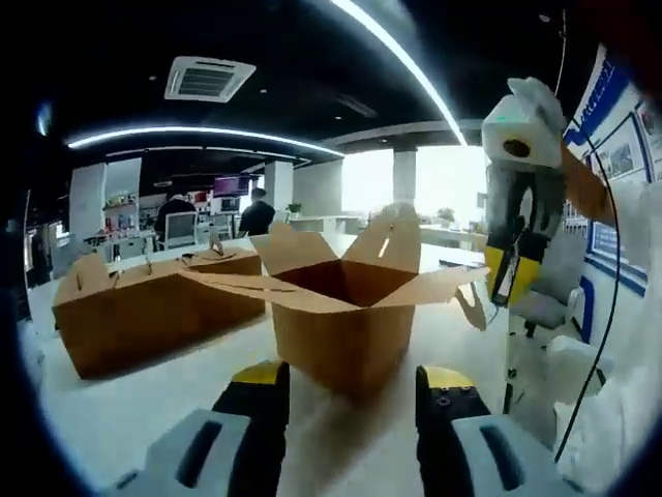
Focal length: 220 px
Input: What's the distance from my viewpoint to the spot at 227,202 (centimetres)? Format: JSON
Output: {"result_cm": 291.8}
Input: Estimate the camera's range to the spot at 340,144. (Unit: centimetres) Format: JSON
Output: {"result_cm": 449.1}
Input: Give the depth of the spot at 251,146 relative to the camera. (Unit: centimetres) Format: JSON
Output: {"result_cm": 418.1}
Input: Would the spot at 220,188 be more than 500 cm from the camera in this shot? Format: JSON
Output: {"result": false}
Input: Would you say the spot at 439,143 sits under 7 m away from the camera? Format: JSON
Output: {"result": true}
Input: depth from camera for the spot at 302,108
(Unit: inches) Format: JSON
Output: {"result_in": 111.6}
